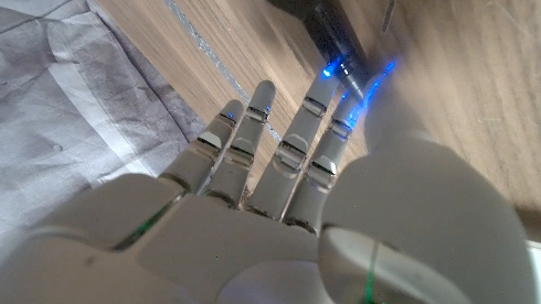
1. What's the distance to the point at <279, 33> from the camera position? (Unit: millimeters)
Approx. 166 millimeters.
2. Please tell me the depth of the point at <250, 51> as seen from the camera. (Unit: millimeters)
Approx. 204 millimeters.
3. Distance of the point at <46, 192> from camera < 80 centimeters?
Yes.
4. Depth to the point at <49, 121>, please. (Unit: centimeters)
Approx. 39.6 centimeters.
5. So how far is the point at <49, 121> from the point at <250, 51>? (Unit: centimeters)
Approx. 38.5 centimeters.
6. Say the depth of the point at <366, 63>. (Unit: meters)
Approx. 0.127 meters.
